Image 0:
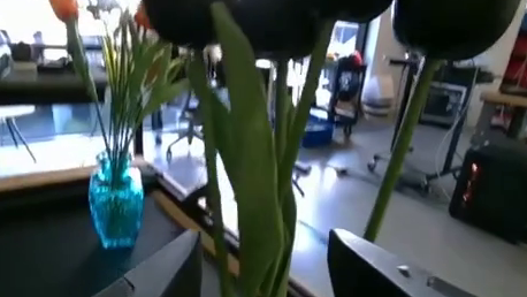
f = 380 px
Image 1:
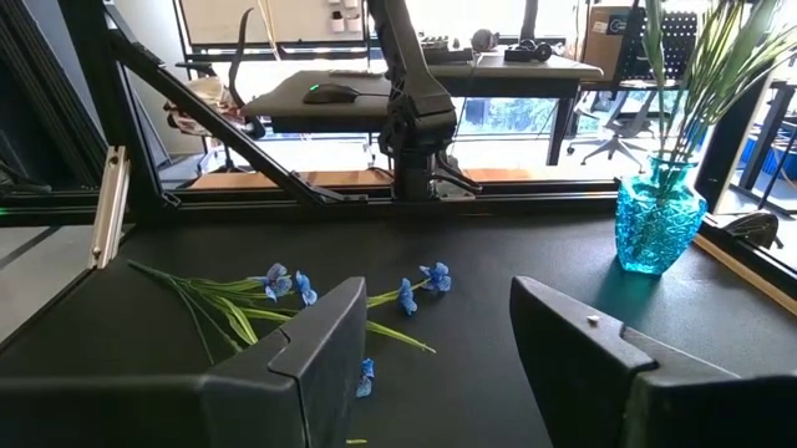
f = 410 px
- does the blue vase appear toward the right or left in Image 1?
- Right.
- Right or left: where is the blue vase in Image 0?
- Left.
